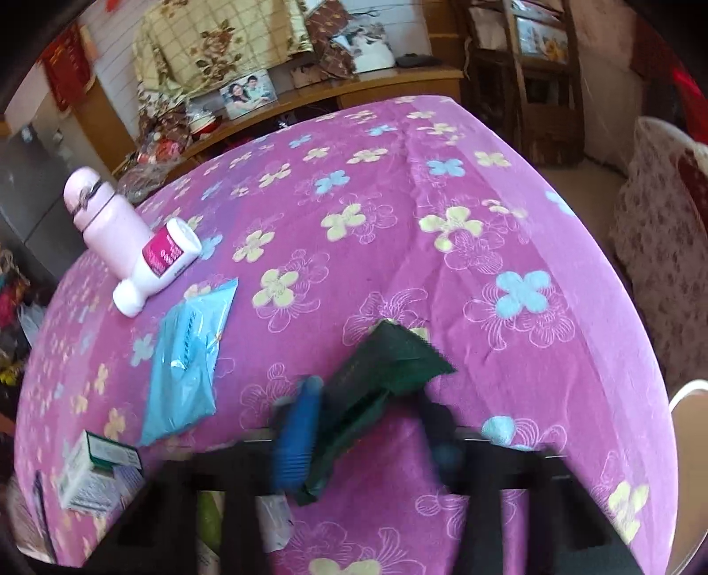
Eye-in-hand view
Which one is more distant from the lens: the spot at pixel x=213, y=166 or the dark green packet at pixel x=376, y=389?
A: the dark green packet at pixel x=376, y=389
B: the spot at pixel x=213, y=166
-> B: the spot at pixel x=213, y=166
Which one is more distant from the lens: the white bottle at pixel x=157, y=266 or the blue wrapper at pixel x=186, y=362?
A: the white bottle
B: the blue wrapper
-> A: the white bottle
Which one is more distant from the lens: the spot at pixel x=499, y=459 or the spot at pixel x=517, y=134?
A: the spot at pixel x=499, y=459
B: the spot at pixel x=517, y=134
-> B: the spot at pixel x=517, y=134
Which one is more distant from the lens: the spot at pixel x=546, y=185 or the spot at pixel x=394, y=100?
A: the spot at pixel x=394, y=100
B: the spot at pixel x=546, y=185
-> A: the spot at pixel x=394, y=100
